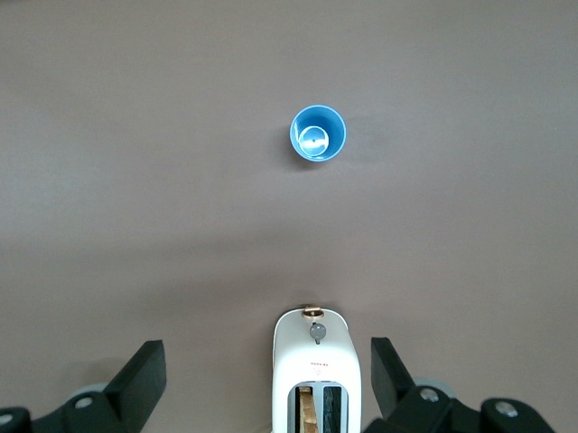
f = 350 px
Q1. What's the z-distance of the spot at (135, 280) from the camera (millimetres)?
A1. Around 654 millimetres

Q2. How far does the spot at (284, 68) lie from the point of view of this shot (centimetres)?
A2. Around 60.8 centimetres

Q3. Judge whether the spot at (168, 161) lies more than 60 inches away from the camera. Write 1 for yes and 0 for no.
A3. 0

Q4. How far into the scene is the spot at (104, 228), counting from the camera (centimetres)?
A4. Around 64.3 centimetres

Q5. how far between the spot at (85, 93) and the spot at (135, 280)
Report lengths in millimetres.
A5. Around 350 millimetres

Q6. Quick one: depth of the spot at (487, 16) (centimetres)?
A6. Around 59.3 centimetres

